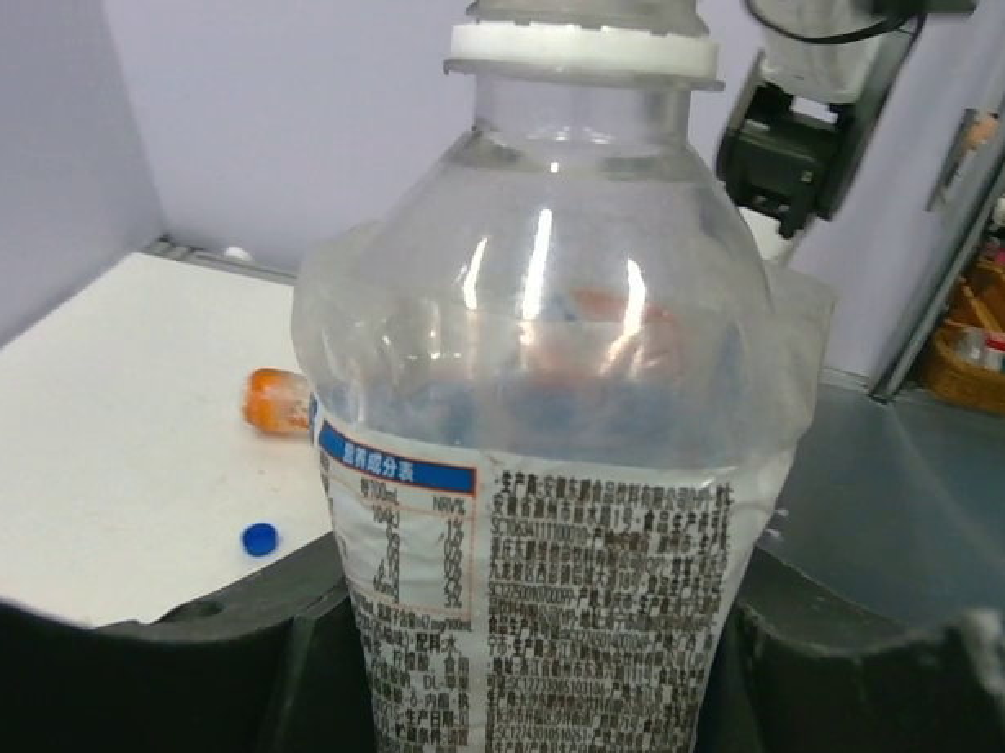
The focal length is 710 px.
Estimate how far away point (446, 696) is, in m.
0.07
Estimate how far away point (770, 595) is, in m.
0.08
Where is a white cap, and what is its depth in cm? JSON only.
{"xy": [613, 49], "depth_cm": 6.6}
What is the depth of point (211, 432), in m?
0.74
